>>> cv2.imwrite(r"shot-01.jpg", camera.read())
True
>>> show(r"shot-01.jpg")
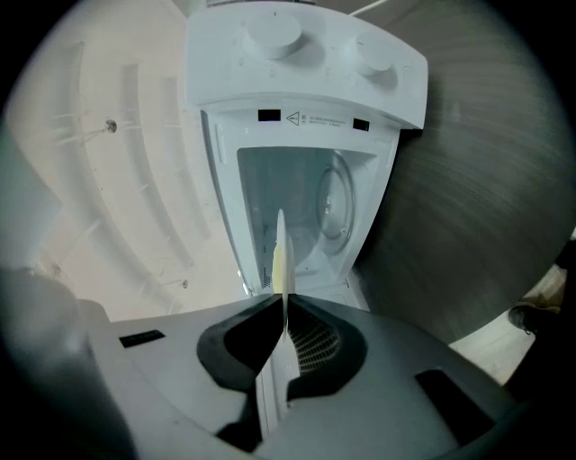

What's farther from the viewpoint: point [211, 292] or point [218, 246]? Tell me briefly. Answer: Point [218, 246] is farther.
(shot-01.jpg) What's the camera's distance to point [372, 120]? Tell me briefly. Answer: The camera is 0.4 feet from point [372, 120].
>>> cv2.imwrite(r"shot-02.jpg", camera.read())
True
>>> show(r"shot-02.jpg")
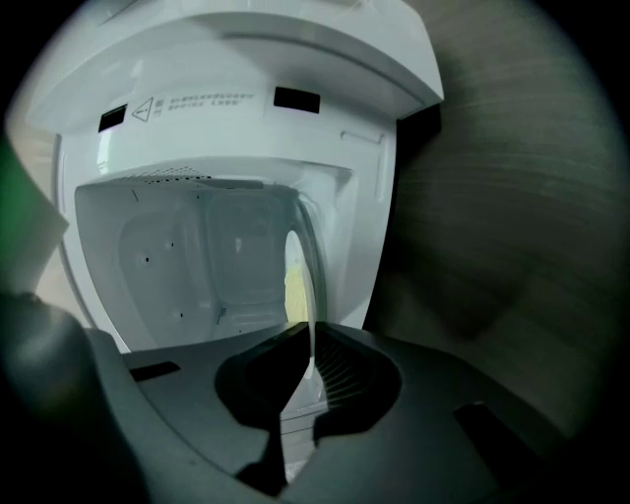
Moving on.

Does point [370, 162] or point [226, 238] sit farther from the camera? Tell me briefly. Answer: The more distant is point [226, 238].
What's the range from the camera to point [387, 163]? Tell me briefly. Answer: Looks like 0.2 feet.
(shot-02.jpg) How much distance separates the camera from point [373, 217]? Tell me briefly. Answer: Depth: 0.3 feet.
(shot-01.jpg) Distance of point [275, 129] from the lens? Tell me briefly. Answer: Its depth is about 0.4 feet.
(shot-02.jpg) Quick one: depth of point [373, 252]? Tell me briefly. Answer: Close to 0.3 feet.
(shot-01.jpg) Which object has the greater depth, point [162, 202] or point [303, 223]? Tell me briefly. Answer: The farther one is point [162, 202].
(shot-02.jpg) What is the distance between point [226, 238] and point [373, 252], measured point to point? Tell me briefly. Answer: Looks like 0.9 feet.
